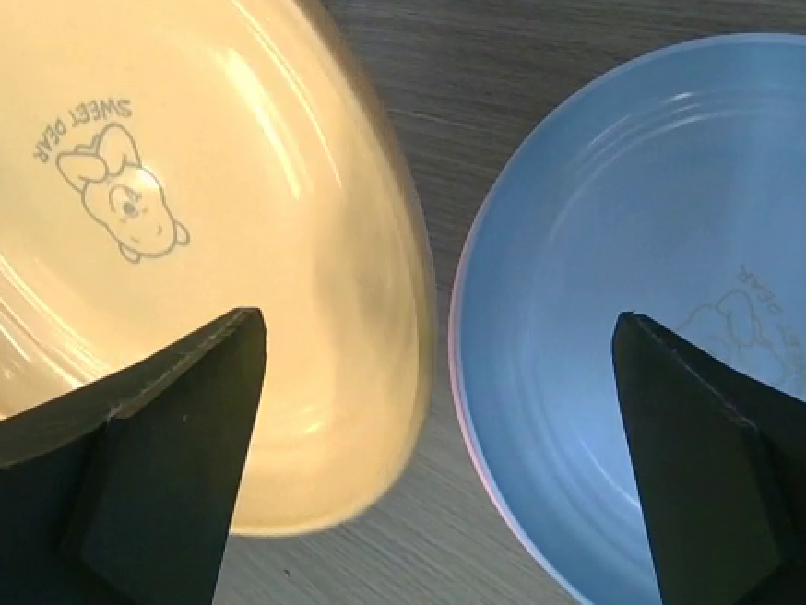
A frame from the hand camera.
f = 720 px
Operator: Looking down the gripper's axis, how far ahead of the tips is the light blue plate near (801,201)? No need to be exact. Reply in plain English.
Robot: 8 centimeters from the fingertips.
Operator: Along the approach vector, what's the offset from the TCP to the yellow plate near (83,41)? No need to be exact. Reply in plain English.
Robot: 6 centimeters or so.
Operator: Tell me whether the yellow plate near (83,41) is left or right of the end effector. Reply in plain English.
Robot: Confirmed: left.
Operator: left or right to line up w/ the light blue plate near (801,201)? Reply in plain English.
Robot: Pretty sure it's right.
